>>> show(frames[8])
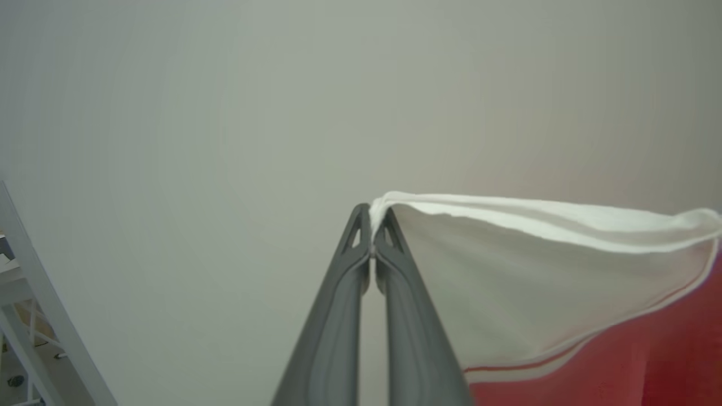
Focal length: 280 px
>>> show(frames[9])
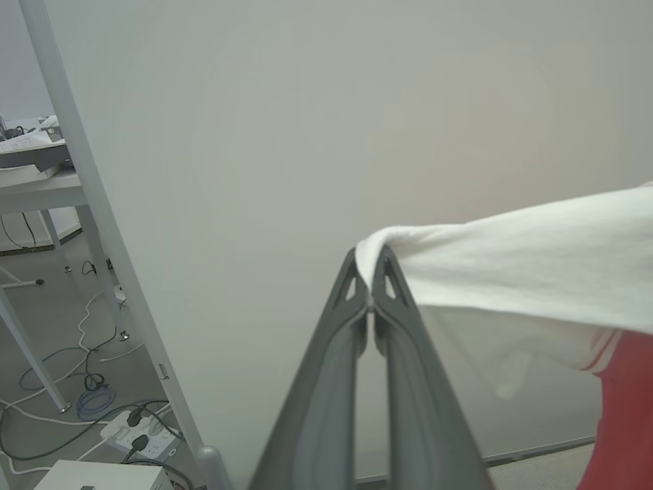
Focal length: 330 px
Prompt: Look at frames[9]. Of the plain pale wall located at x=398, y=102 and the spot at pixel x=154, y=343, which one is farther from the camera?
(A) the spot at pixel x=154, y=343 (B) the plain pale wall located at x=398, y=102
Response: (A) the spot at pixel x=154, y=343

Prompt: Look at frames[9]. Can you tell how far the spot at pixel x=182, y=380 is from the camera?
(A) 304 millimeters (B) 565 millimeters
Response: (B) 565 millimeters

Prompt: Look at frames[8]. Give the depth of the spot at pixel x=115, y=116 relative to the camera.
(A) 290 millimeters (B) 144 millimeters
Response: (A) 290 millimeters

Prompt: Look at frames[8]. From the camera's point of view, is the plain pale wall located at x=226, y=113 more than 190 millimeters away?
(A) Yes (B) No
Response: (A) Yes

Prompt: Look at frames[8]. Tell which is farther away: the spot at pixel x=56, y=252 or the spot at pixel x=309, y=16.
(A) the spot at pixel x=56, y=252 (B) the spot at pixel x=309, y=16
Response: (A) the spot at pixel x=56, y=252

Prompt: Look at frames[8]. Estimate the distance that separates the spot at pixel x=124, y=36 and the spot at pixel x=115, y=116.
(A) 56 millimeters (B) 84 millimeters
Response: (B) 84 millimeters

